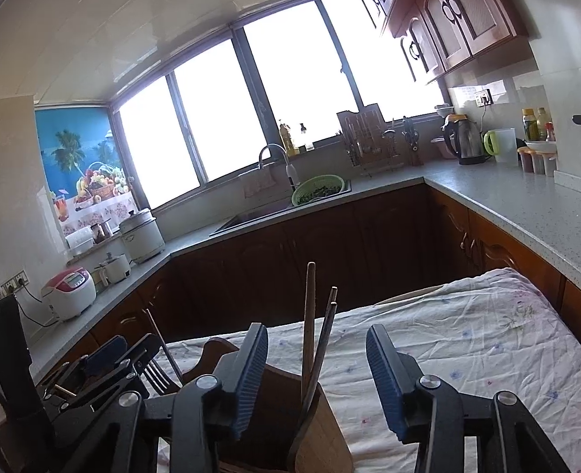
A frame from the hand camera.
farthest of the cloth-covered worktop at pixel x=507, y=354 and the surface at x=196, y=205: surface at x=196, y=205
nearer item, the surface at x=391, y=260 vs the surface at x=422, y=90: surface at x=391, y=260
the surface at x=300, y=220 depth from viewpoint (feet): 4.3
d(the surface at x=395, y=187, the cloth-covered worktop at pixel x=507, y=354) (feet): 3.3
